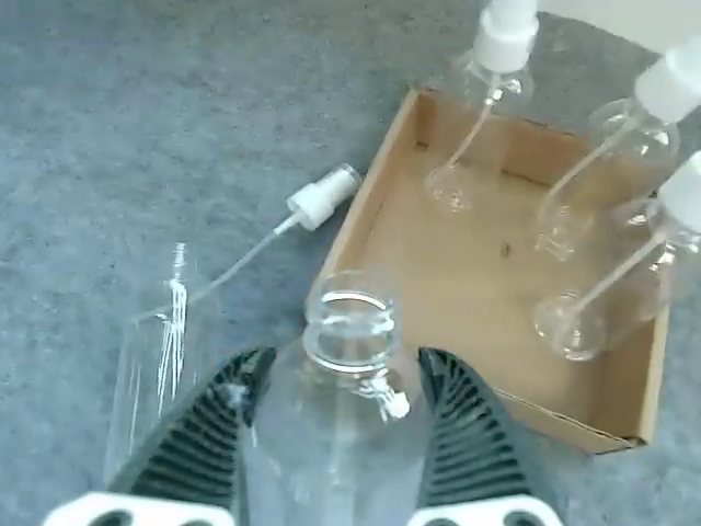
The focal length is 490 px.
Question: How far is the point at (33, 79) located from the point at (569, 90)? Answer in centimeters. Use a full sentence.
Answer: The segment joining the point at (33, 79) and the point at (569, 90) has a length of 36.9cm.

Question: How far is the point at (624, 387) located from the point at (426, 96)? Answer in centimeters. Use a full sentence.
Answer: The segment joining the point at (624, 387) and the point at (426, 96) has a length of 18.5cm.

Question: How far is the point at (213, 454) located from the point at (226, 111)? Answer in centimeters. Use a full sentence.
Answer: The segment joining the point at (213, 454) and the point at (226, 111) has a length of 28.3cm.

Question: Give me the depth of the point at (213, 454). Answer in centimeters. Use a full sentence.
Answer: Relative to the camera, the point at (213, 454) sits at a depth of 8.7cm.

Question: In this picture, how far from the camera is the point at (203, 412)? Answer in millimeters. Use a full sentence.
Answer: From where the picture was taken, the point at (203, 412) is about 93mm away.

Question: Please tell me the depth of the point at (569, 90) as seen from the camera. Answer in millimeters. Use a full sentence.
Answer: The point at (569, 90) appears at a camera distance of 351mm.

